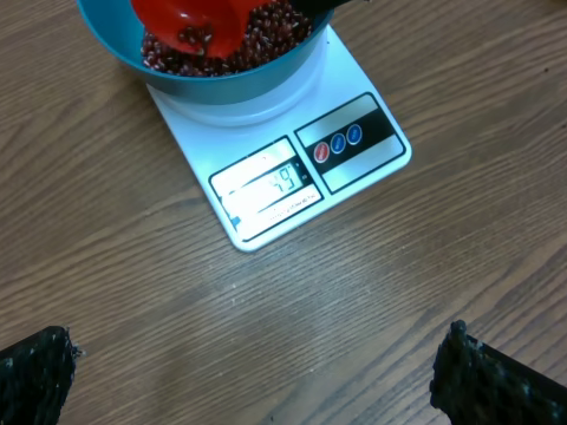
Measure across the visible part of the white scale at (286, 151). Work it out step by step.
Physical span ≈ 15.1 cm
Edge pixels: (195, 172), (368, 78)
Span in the image = √((368 - 195)² + (172 - 78)²) = 197 px
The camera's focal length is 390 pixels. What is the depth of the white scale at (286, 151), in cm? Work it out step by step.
Depth = focal length · physical span / span in the image = 390 · 15.1 / 197 = 29.9 cm
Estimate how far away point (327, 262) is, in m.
0.284
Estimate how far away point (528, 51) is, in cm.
32.0
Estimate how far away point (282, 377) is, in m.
0.266
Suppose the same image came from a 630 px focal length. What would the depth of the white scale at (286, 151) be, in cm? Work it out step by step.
Depth = focal length · physical span / span in the image = 630 · 15.1 / 197 = 48.3 cm
